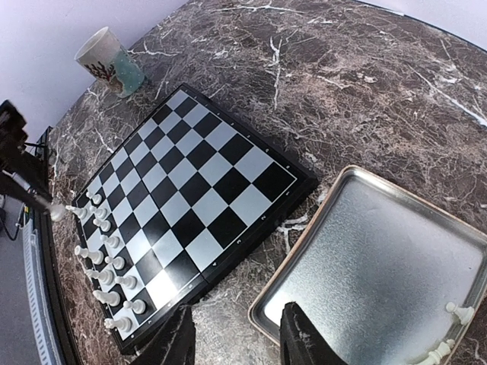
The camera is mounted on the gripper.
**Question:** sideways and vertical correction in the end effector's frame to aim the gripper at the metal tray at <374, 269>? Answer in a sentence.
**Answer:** The in-plane displacement from the gripper axis to the metal tray at <374, 269> amounts to 116 mm to the right and 60 mm down.

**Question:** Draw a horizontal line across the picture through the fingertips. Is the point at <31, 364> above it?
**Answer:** No.

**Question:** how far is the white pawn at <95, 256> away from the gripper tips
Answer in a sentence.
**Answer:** The distance from the fingertips to the white pawn at <95, 256> is 273 mm.

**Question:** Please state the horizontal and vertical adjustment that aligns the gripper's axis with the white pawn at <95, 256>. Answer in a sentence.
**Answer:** Aligning the claw with the white pawn at <95, 256> in the tool frame takes 182 mm to the left and 124 mm down.

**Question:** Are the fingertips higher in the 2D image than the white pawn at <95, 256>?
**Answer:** No.

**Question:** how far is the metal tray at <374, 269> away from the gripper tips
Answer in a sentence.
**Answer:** The distance from the fingertips to the metal tray at <374, 269> is 152 mm.

